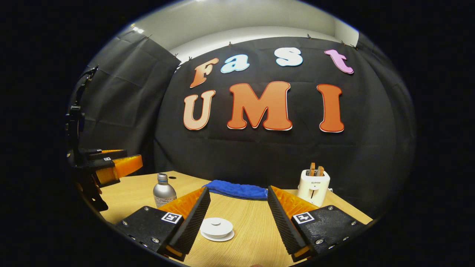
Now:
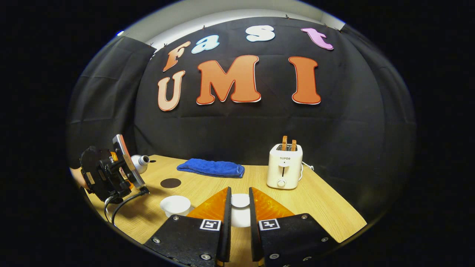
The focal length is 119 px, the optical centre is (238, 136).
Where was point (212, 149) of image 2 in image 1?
[239, 172]
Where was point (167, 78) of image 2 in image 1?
[195, 96]
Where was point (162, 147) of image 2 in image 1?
[184, 165]
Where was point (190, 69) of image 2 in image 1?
[221, 89]
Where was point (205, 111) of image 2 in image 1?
[235, 135]
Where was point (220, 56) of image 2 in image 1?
[251, 79]
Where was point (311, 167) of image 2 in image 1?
[331, 189]
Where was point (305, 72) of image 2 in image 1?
[331, 101]
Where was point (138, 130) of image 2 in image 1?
[158, 143]
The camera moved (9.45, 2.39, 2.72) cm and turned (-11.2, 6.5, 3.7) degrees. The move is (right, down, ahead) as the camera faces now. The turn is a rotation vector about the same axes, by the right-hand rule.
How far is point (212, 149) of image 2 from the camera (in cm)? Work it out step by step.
Match in image 1: (239, 172)
Lens distortion: too large to triangulate
Depth ≈ 72.2 cm
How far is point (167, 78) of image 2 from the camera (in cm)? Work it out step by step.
Match in image 1: (195, 96)
Lens distortion: too large to triangulate
Depth ≈ 74.9 cm
